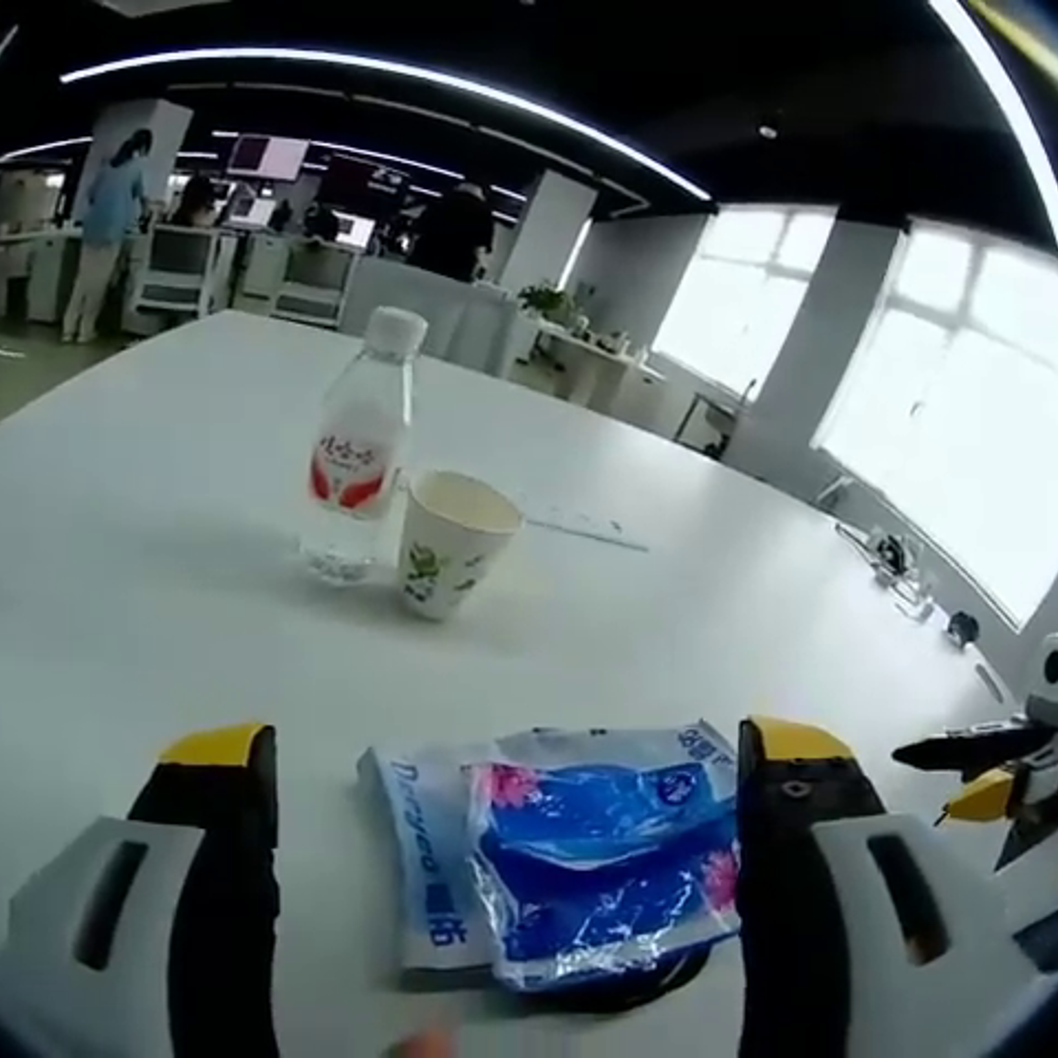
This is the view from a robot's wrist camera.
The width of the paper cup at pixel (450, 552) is 5.9 centimeters.
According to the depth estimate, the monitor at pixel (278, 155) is 217.8 centimeters from the camera.
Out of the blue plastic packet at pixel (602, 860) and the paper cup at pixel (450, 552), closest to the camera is the blue plastic packet.
